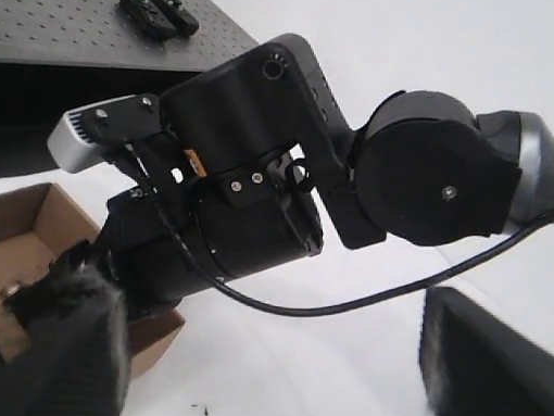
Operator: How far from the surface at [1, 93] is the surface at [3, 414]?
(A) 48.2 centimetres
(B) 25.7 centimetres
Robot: A
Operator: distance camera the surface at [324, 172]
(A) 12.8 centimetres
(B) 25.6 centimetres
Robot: B
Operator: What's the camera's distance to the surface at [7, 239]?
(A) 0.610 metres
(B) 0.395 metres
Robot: B
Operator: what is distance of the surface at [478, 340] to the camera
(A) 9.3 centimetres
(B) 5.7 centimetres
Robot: A
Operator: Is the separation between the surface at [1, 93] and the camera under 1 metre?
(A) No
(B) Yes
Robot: B
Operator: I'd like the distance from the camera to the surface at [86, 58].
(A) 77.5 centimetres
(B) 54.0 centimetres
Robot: B
